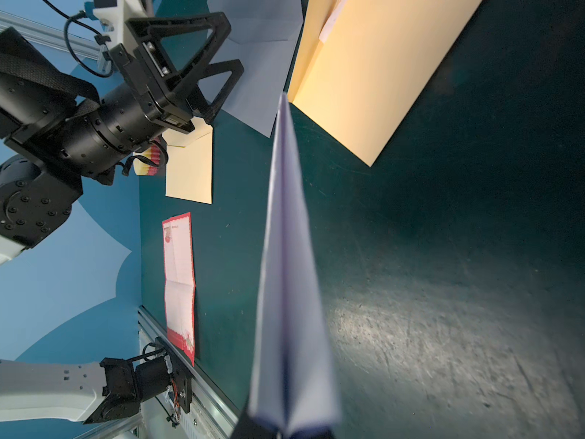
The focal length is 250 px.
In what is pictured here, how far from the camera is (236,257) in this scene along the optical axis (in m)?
0.33

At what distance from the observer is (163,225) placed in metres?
0.54

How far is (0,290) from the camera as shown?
0.52 metres

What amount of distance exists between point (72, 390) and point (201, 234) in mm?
296

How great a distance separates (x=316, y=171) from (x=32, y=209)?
10.43 inches

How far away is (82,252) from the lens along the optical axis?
61.9cm

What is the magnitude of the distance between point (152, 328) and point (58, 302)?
9.95 inches

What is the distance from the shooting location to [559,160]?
0.13 m

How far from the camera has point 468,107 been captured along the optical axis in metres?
0.15

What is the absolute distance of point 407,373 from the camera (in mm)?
184

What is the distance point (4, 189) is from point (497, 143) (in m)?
0.36

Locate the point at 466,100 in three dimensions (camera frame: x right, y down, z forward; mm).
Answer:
(101, -66, 151)

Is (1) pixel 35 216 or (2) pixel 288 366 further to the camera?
(1) pixel 35 216

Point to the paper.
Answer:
[289,285]

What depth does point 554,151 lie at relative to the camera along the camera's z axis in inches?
5.10

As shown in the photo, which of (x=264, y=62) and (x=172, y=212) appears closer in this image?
(x=264, y=62)

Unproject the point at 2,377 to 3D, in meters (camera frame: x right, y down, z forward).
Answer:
(-0.391, 0.198, 0.307)

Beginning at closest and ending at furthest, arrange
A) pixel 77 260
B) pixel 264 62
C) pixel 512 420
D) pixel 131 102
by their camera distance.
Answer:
pixel 512 420
pixel 131 102
pixel 264 62
pixel 77 260
